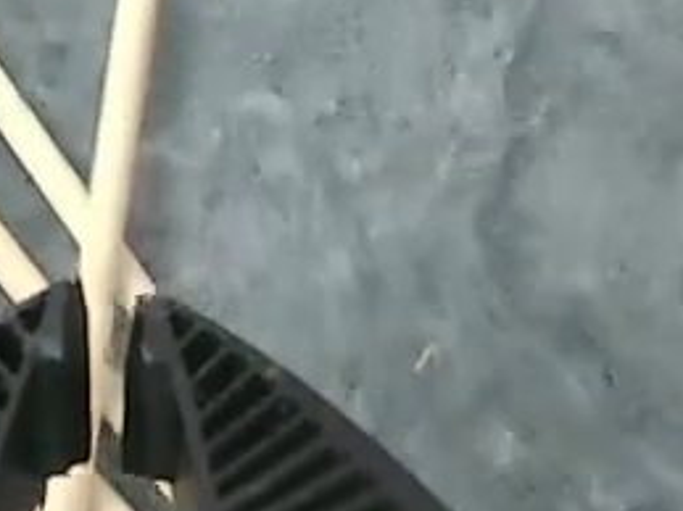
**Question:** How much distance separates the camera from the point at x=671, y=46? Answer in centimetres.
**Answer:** Close to 18.2 centimetres.

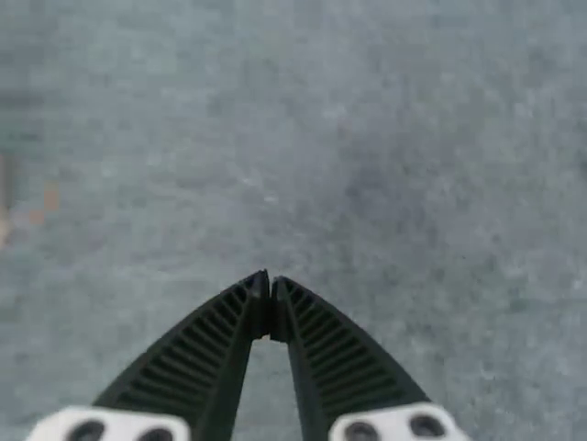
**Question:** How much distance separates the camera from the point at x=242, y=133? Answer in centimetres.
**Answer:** Close to 24.5 centimetres.

